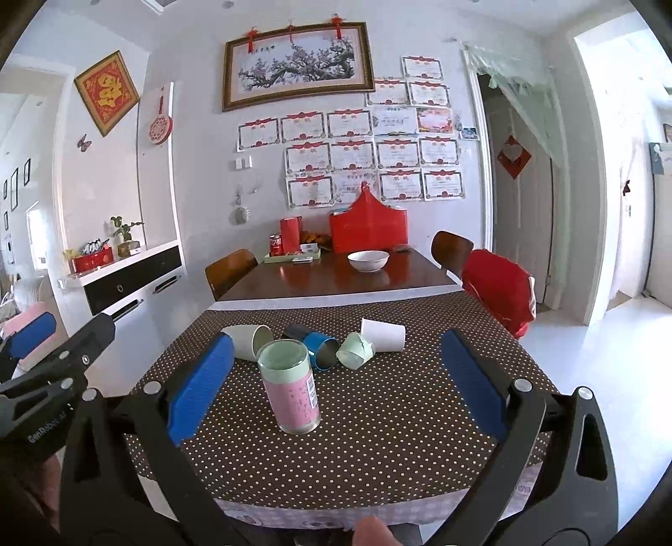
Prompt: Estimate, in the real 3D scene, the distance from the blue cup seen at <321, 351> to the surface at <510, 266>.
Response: 26 inches

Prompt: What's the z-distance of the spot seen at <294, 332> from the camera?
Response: 20 inches

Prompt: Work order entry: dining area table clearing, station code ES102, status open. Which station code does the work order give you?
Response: The work order gives station code ES102.

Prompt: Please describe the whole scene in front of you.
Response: A dining table with a dark polka-dot cloth holds several cups, most of them tipped over, and an upright pink and green can. Behind them are a white bowl and some red items, with chairs around the table. The pale wall beyond has rows of certificates beneath a framed picture of a blossoming tree.

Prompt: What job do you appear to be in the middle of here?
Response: It looks like I'm handling or tidying a group of cups and a can on a dining table.

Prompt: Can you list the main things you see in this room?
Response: Table, cups, pink can, bowl, chairs, certificates, framed picture, sideboard.

